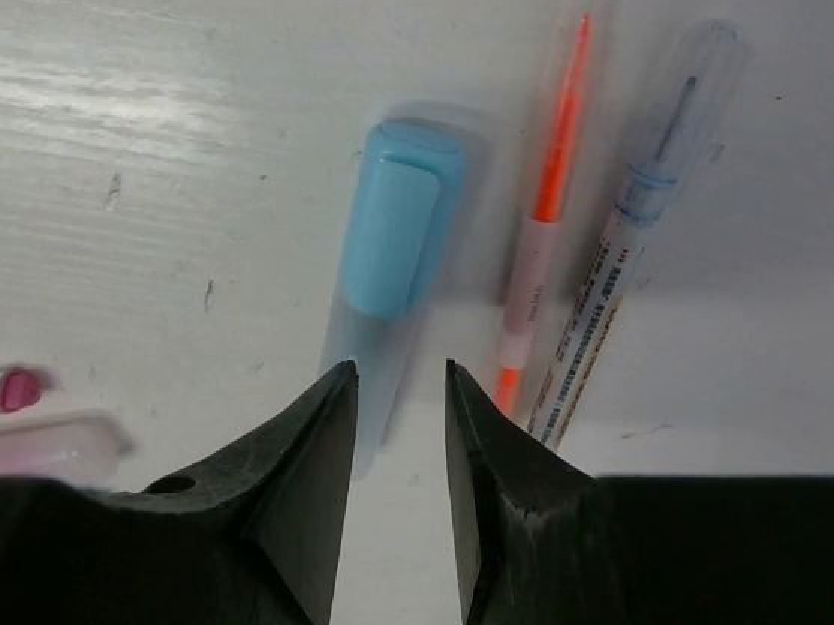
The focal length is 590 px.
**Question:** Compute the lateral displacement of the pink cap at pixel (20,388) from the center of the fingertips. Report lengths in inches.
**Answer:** 4.5 in to the left.

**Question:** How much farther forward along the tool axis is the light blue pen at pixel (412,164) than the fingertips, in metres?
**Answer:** Around 0.027 m.

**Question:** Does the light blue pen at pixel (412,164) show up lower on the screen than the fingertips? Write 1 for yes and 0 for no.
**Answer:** 0.

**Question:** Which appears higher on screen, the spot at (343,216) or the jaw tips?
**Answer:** The spot at (343,216).

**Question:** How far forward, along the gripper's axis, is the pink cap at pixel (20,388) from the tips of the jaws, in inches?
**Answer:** Around 0.4 in.

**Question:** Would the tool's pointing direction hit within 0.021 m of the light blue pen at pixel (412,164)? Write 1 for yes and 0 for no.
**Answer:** 0

